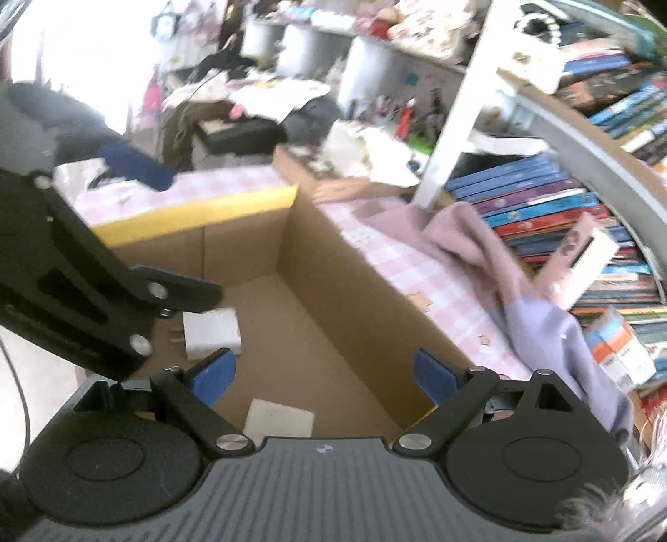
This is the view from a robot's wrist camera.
the flat white card at pixel x=279, y=417 to the point at x=170, y=413 straight line	163 millimetres
the flat white card at pixel x=279, y=417 distance from viewpoint	216 millimetres
the point at x=416, y=340 depth (from camera)	220 millimetres
depth to the point at x=428, y=150	613 millimetres
estimated 3D distance, the point at x=416, y=340 to the point at x=69, y=328	212 millimetres
